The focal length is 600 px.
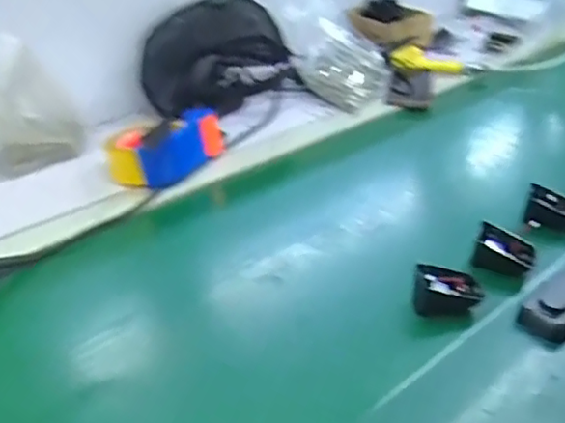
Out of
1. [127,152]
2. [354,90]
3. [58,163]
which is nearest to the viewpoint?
[127,152]

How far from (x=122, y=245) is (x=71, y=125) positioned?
0.194 meters

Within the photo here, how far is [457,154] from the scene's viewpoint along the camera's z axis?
1123mm

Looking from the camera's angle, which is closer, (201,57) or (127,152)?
(127,152)

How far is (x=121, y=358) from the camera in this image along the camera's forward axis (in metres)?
0.936

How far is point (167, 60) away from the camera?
1.078m

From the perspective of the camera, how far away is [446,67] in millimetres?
1172

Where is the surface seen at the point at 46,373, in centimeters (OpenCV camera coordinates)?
(-35.8, 24.6, 92.0)

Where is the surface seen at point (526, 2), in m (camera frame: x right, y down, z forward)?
(0.573, -0.490, 1.401)

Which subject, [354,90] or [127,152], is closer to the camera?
[127,152]

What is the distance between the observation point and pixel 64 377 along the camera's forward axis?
3.035ft

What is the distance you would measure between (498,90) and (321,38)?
36.0 cm

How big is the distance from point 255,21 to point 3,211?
1.629ft

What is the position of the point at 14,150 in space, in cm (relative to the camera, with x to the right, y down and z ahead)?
(-36.2, -8.3, 82.7)

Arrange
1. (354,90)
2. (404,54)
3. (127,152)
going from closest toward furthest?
(127,152) → (354,90) → (404,54)

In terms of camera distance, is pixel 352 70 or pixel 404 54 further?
pixel 404 54

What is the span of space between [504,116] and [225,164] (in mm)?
585

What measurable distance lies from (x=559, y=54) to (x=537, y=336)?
2.607 feet

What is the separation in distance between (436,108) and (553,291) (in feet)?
1.796

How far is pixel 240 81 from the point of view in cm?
108.1

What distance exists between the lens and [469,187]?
1151 millimetres

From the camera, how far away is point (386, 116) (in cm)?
94.3

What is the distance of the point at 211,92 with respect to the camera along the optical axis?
110.5 cm
